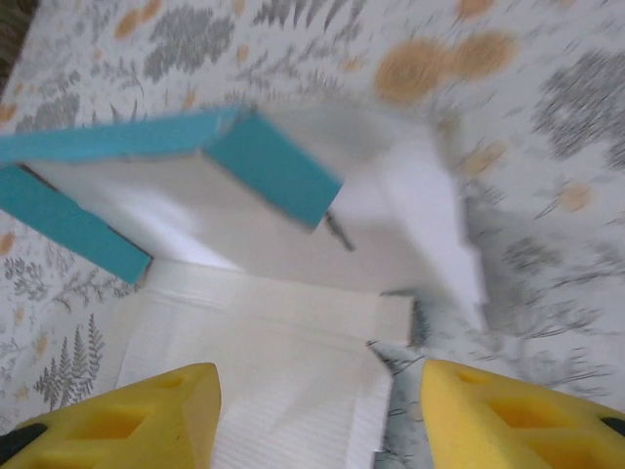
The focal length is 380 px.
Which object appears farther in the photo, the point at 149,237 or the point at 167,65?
the point at 167,65

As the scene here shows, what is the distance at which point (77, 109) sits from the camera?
43.8 centimetres

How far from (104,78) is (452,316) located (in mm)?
442

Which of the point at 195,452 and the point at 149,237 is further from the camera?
the point at 149,237

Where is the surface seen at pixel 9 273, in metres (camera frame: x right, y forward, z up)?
(-0.333, 0.410, -0.042)

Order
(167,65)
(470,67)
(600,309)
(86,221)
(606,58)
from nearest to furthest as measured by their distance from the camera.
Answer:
(600,309), (606,58), (470,67), (86,221), (167,65)

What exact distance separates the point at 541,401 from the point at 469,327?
0.385ft

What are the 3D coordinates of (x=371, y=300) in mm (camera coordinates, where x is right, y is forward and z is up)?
(31, 209, -36)

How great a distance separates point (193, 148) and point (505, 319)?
0.508 ft

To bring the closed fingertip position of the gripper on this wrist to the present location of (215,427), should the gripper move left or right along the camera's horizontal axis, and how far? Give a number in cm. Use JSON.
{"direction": "left", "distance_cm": 2.5}

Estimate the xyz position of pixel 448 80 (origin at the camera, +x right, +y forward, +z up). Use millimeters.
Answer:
(78, 223, 90)

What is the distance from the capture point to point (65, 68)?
48.3cm

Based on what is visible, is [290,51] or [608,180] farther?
[290,51]

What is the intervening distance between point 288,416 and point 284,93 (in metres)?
0.219

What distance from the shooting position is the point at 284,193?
0.103 m

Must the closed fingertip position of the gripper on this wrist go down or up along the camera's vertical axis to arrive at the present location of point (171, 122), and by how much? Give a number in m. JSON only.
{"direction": "up", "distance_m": 0.071}

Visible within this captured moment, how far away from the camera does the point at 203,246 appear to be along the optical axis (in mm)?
232

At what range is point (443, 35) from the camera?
23.3 cm

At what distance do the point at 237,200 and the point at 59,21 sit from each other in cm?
58.3

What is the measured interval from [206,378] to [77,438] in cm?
2.8

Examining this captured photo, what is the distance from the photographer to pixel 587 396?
0.506 feet

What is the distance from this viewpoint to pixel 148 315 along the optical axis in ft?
0.945

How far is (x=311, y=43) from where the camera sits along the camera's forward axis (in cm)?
28.5

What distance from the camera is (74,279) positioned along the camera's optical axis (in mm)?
347

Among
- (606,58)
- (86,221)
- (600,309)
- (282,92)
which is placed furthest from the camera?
(282,92)

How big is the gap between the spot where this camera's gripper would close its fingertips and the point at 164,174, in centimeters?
10.7

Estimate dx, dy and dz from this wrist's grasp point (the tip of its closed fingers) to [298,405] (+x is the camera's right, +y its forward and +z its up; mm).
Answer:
(-11, 119, -60)
